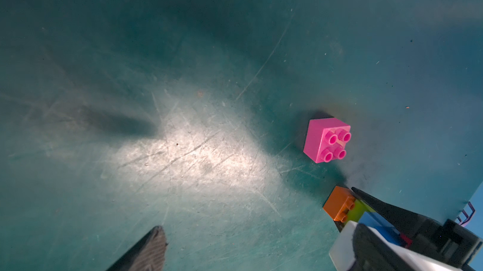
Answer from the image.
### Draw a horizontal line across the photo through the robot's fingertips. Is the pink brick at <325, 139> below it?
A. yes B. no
B

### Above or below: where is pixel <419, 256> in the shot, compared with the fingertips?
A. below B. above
A

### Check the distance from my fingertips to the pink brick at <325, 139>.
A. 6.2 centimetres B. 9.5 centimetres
B

